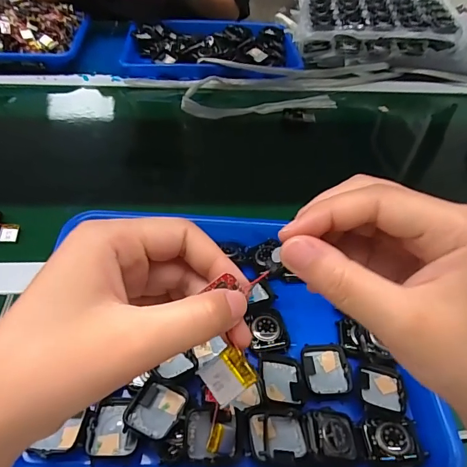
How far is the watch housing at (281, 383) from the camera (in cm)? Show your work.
Endpoints: (281, 356), (281, 403)
Physical size ≈ 3.7 cm
Size in the image = 403 - 356 = 47 px
Focal length ≈ 410 px
Distance = focal length · physical size / size in the image = 410 · 3.7 / 47 = 32.3 cm
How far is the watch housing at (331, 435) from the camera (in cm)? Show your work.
Endpoints: (308, 435), (353, 435)
Physical size ≈ 3.3 cm
Size in the image = 353 - 308 = 45 px
Distance = focal length · physical size / size in the image = 410 · 3.3 / 45 = 30.1 cm
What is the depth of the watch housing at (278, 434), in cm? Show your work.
Endpoints: (250, 442), (306, 442)
Physical size ≈ 4.0 cm
Size in the image = 306 - 250 = 56 px
Distance = focal length · physical size / size in the image = 410 · 4.0 / 56 = 29.3 cm
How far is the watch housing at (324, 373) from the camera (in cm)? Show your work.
Endpoints: (303, 370), (351, 370)
Physical size ≈ 3.9 cm
Size in the image = 351 - 303 = 48 px
Distance = focal length · physical size / size in the image = 410 · 3.9 / 48 = 33.3 cm
